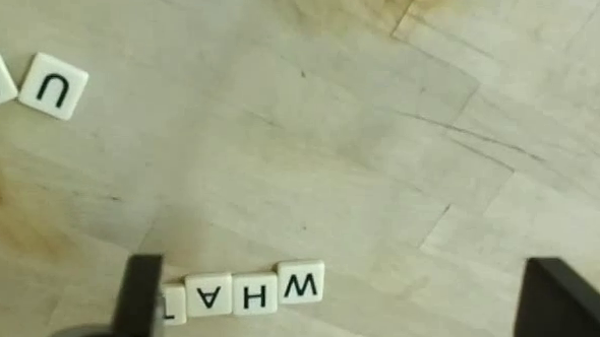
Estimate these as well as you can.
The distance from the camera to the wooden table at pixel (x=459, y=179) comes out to 0.300 metres.
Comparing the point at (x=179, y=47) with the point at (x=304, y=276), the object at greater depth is the point at (x=304, y=276).
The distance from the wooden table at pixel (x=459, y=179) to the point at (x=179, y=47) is 0.121 metres.
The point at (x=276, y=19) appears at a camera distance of 0.257 metres.
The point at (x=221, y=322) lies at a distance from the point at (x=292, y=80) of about 0.108 metres.
